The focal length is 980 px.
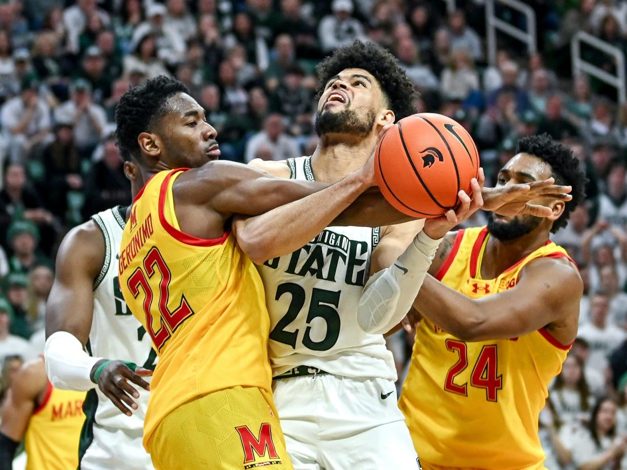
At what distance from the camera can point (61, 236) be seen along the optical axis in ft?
33.4

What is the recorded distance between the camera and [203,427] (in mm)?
3599

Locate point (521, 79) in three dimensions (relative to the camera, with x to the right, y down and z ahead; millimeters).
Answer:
(3118, -2328, 14685)

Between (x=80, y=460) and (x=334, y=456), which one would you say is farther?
(x=80, y=460)

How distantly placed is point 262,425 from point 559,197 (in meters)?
1.46

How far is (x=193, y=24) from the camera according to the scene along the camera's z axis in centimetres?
1368

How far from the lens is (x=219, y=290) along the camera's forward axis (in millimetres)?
3735

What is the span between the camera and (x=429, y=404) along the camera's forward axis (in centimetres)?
485

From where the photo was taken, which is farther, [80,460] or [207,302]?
[80,460]

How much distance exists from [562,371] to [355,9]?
8.27 metres

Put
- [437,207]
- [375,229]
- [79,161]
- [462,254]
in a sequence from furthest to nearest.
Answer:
[79,161] → [462,254] → [375,229] → [437,207]

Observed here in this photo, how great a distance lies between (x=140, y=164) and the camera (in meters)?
4.49

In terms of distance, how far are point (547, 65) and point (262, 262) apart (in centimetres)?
1247

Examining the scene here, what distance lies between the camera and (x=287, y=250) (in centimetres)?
370

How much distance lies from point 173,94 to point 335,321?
4.30 feet

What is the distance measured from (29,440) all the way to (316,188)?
3103 millimetres

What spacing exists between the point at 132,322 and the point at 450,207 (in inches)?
81.2

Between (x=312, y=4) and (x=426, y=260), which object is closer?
(x=426, y=260)

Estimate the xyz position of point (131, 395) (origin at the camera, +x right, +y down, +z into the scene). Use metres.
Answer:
(-0.69, 0.61, 3.73)

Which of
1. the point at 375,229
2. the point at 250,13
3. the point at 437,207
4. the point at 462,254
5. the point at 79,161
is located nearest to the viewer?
the point at 437,207

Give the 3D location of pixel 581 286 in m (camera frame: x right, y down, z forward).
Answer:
(1.33, 0.26, 4.88)

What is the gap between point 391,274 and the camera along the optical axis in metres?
3.85

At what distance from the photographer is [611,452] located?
844cm
